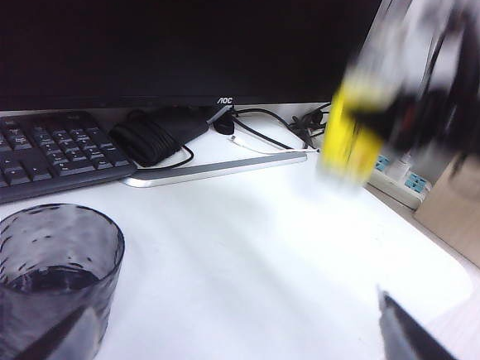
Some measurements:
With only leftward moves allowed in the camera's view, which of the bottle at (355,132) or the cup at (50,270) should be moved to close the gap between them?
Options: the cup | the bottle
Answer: the bottle
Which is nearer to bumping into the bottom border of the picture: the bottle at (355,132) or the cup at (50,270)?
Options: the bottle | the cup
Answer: the cup
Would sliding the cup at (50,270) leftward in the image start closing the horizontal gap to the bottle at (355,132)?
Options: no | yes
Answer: no
